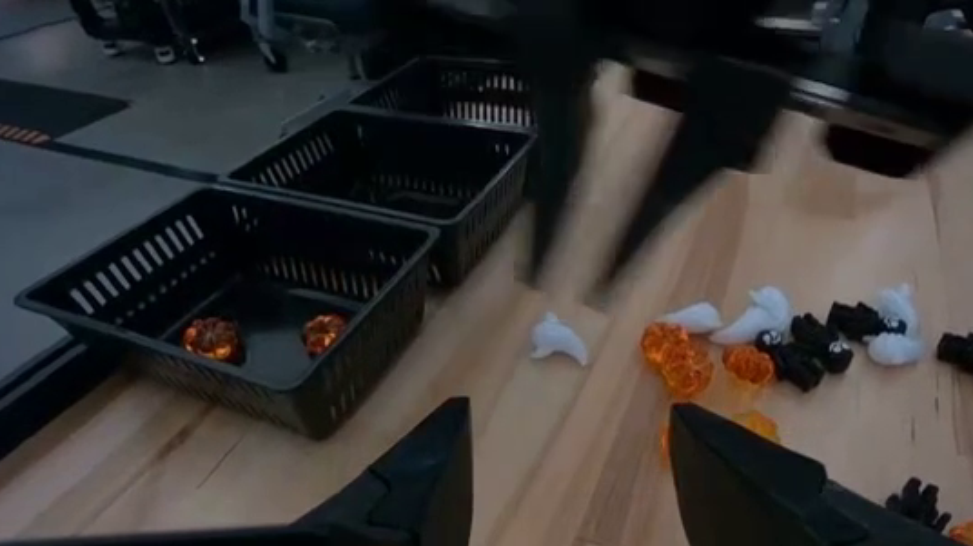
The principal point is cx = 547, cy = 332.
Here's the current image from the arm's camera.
pos of the white ghost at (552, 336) relative to cam, x right, y down, z forward, in inches (0.1, 0.1, 11.3)
